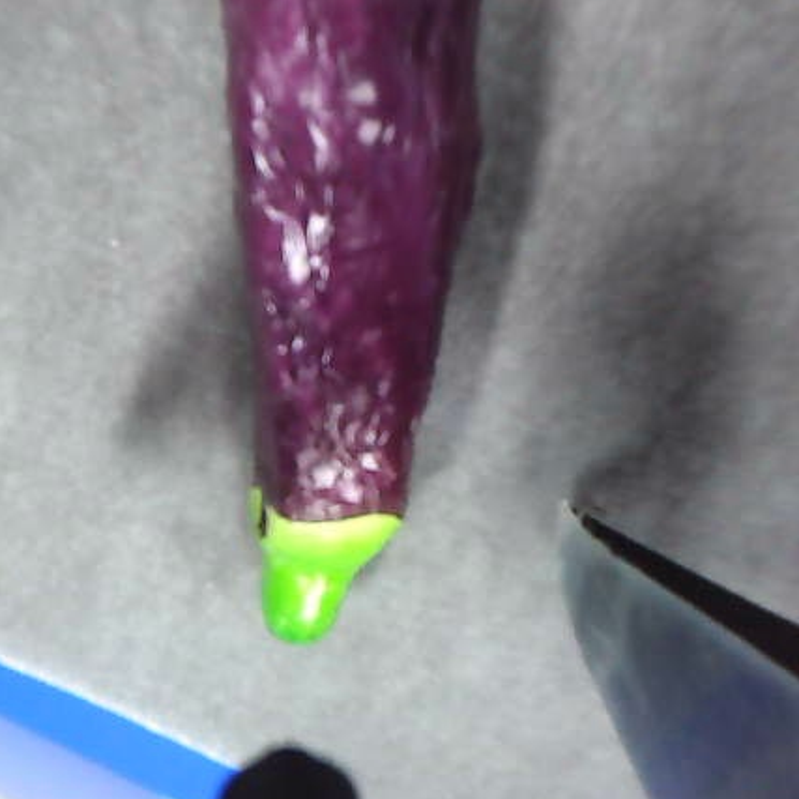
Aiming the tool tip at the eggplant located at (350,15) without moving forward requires 0.9 cm right and 7.5 cm up.
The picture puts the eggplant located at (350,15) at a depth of 9.9 cm.
